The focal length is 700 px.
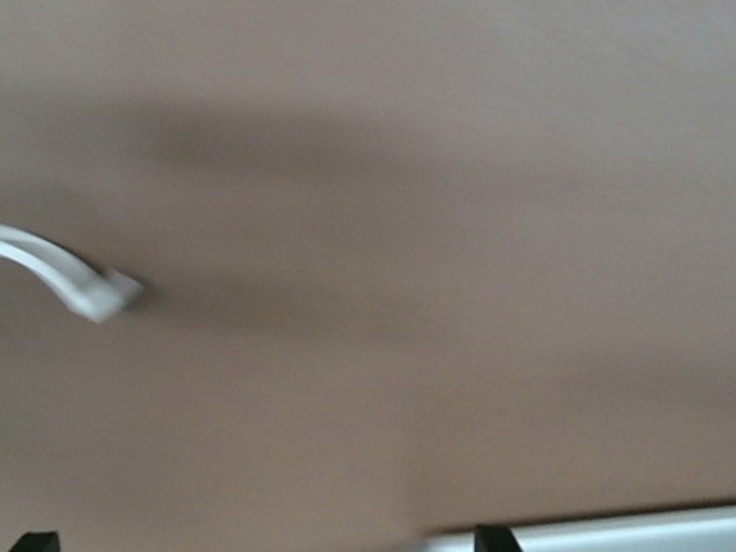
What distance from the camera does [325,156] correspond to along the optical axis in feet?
1.201

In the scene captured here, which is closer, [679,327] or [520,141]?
[520,141]

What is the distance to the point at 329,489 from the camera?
425mm

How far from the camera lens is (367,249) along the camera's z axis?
0.380m

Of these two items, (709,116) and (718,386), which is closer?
(709,116)

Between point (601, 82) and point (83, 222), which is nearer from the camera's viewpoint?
point (601, 82)

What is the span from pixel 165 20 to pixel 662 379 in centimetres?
32.8

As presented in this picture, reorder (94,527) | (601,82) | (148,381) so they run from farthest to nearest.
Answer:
(94,527), (148,381), (601,82)

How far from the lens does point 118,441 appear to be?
421 millimetres

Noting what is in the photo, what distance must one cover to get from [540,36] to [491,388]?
189 millimetres

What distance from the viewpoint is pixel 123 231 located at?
0.382 m

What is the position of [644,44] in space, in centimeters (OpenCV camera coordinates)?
(13.3, -11.2, 34.6)

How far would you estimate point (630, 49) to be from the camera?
34.7cm

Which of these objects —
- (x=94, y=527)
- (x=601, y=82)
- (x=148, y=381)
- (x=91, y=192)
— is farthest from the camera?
(x=94, y=527)

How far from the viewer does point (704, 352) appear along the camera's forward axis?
39.0cm

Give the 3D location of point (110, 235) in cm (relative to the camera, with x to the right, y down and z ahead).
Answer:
(-14.4, -2.3, 38.3)

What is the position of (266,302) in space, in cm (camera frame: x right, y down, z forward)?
(-5.8, 1.5, 39.1)

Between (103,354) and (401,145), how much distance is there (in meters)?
0.212

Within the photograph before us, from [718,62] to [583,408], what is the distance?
19.2 cm

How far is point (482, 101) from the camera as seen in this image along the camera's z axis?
14.02 inches

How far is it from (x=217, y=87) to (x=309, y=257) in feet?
0.334

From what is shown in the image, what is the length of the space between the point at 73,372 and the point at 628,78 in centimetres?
34.7

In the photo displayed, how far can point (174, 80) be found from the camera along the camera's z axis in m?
0.357
